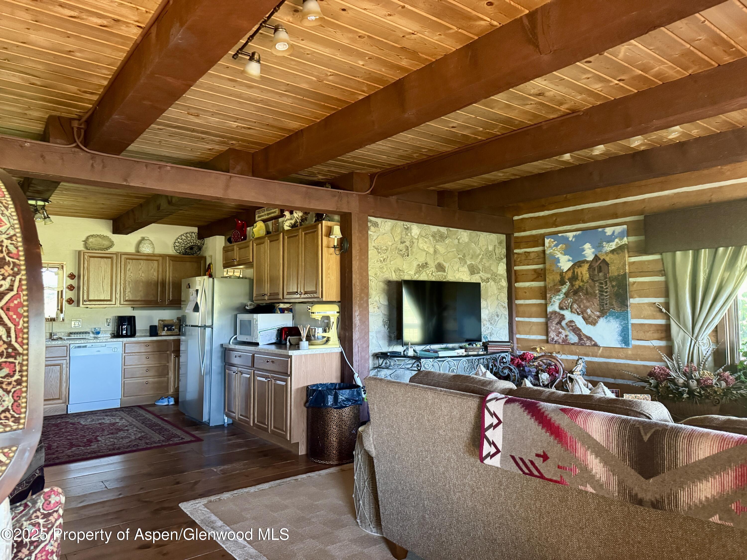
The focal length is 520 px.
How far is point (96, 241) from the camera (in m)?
7.28
